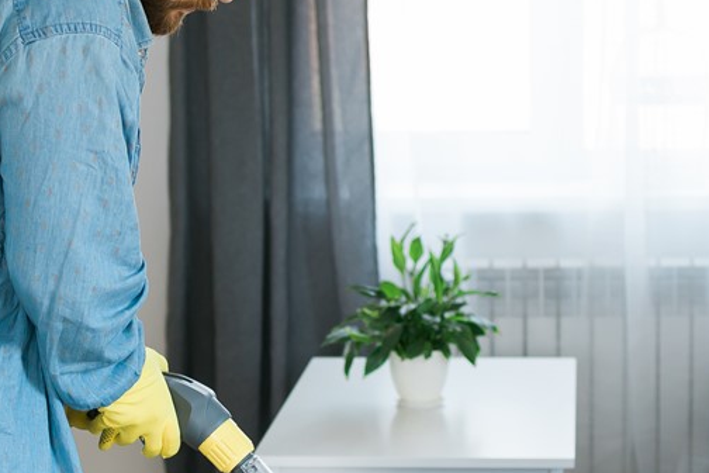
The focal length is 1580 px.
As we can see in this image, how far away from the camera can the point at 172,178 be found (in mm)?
3597

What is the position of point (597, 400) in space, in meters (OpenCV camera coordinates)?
(0.57, 0.38, 3.66)

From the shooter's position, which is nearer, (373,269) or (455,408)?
(455,408)

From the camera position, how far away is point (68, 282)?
59.5 inches

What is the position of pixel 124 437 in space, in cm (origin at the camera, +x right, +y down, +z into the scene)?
(-25, 22, 177)

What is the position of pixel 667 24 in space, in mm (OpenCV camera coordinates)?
(690, -467, 3458)

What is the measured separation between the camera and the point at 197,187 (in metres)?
3.62

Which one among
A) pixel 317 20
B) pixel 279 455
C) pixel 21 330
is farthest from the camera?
pixel 317 20

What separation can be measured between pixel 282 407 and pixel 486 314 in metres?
0.63

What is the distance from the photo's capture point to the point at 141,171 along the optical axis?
3.73 m

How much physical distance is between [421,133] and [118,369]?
2066 millimetres

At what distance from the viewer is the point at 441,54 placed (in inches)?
141

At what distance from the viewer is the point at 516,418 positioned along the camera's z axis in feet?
9.54

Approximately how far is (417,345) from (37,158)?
152 centimetres

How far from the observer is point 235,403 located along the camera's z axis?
359 cm

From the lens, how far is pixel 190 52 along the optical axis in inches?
139

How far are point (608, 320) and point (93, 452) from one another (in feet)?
4.24

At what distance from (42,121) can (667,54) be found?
7.33ft

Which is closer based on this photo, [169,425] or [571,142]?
[169,425]

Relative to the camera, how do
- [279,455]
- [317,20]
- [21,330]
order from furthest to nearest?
[317,20] → [279,455] → [21,330]

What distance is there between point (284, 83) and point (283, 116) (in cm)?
7

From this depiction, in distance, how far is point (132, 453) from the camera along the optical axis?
3.88m

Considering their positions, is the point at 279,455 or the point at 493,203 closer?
the point at 279,455
